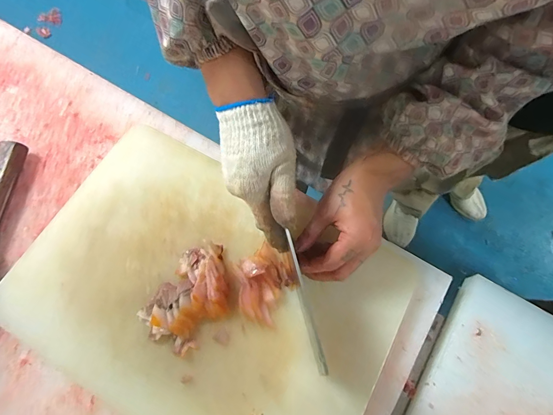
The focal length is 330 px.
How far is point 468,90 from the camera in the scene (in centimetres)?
32.4

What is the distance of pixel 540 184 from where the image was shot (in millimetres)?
1468

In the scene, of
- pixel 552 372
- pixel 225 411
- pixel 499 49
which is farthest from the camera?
pixel 552 372

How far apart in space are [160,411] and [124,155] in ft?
1.109

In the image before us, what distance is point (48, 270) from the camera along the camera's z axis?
1.403ft

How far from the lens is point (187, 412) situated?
373mm

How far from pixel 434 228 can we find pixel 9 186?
1374 mm

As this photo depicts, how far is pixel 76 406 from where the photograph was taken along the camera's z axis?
39.4cm

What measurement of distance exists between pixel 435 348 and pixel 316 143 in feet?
1.161

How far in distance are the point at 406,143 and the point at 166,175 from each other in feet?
1.048

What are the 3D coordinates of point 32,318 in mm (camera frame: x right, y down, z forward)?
(-303, 137, 414)

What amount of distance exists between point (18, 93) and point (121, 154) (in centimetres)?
24.3

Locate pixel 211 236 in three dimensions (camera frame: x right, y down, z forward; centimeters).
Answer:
(-8.7, 3.9, 44.5)

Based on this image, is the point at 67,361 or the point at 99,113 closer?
the point at 67,361

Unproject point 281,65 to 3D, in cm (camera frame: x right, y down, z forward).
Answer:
(0.5, -13.0, 30.7)

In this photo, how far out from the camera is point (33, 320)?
1.354 feet

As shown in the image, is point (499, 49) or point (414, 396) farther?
point (414, 396)

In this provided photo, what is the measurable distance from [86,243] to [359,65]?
0.394m

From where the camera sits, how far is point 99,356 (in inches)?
15.50

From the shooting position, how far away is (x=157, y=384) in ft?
1.249

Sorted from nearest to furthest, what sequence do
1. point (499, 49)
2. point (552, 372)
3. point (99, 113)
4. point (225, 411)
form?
1. point (499, 49)
2. point (225, 411)
3. point (552, 372)
4. point (99, 113)

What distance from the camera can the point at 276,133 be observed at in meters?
0.333

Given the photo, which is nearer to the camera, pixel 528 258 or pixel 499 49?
pixel 499 49
